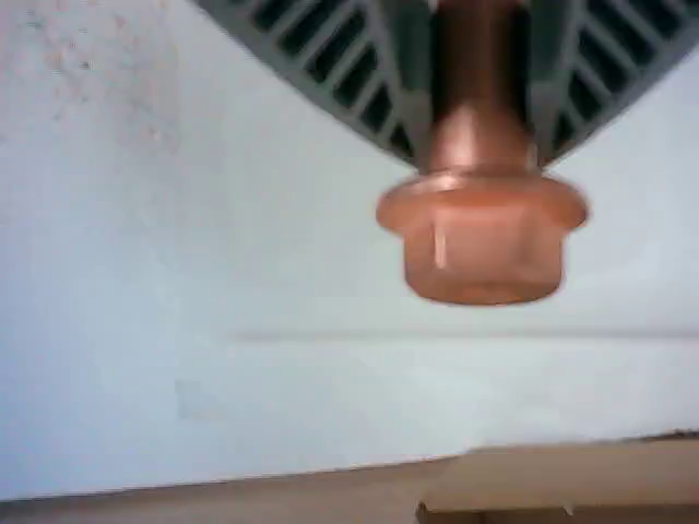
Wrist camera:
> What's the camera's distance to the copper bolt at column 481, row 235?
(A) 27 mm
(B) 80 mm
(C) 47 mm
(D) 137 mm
B
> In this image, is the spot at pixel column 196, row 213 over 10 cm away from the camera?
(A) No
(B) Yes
B
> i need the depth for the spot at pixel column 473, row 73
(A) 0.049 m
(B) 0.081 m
B
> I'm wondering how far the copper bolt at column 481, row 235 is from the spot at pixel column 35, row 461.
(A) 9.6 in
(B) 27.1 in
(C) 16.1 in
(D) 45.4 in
A
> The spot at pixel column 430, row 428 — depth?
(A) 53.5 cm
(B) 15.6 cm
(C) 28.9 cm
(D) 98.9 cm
C
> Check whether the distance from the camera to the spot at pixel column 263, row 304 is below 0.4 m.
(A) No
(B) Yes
B
